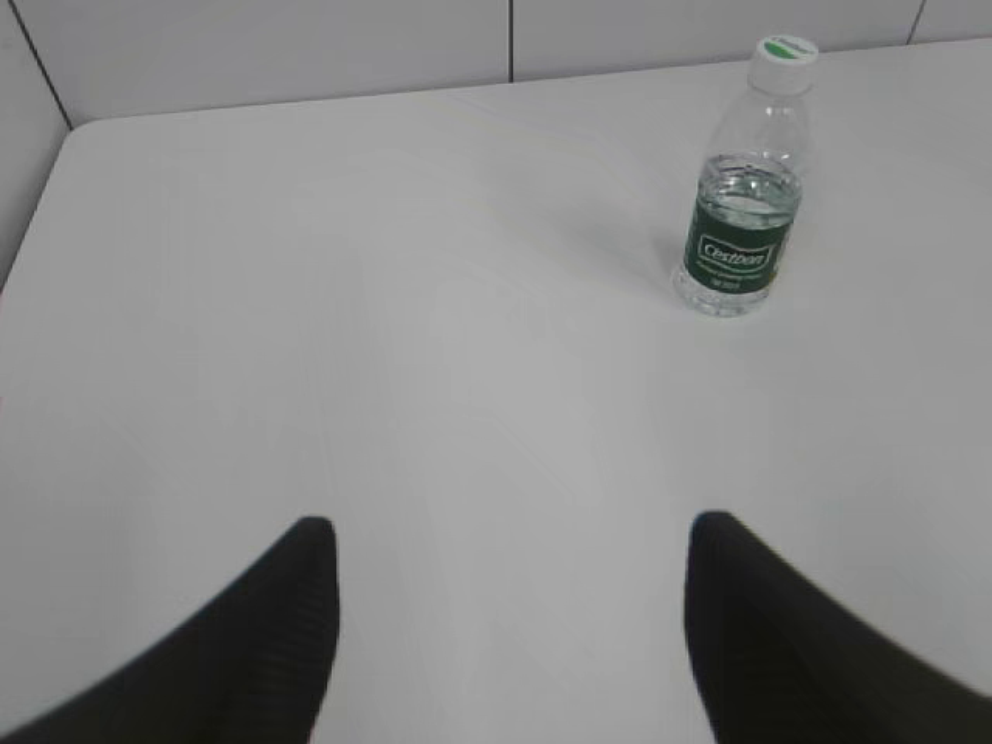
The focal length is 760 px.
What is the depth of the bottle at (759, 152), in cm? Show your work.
Physical size ≈ 16.8 cm
Opposite edges: (712, 315), (794, 37)
Size in the image = √((794 − 712)² + (315 − 37)²) = 290 px
Depth = focal length × physical size ÷ size in the image = 760 × 16.8 ÷ 290 = 44.0 cm
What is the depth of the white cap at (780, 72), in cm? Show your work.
Physical size ≈ 3.5 cm
Opposite edges: (775, 95), (789, 36)
Size in the image = √((789 − 775)² + (95 − 36)²) = 61 px
Depth = focal length × physical size ÷ size in the image = 760 × 3.5 ÷ 61 = 43.6 cm
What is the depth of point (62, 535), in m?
0.42
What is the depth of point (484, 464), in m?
0.43
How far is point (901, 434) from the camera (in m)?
0.44
